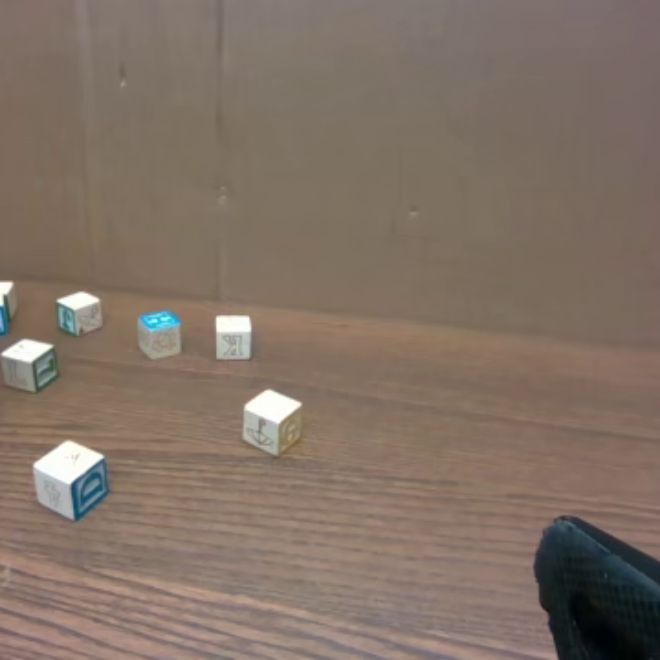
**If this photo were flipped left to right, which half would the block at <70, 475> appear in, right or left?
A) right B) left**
A

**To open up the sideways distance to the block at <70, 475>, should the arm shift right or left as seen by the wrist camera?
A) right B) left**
A

